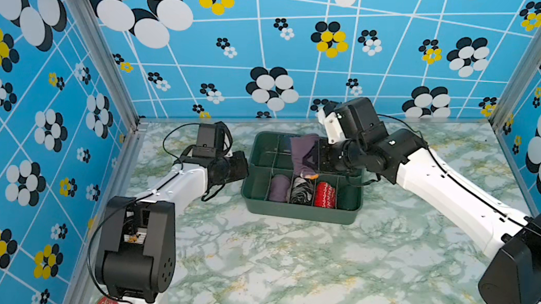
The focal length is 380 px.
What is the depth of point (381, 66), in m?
1.112
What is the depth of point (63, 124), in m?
0.912
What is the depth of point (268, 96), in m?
1.208
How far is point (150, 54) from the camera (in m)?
1.074
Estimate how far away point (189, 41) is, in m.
1.048
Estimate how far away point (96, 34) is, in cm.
99.8
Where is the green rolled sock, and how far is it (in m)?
(349, 196), 0.979 m
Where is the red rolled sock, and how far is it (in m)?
(325, 194), 0.981 m
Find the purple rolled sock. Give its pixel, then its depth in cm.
(280, 185), 99.6 cm
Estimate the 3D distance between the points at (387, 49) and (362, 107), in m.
0.511
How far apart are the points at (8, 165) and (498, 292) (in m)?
0.871
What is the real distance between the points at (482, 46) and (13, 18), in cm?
111.9
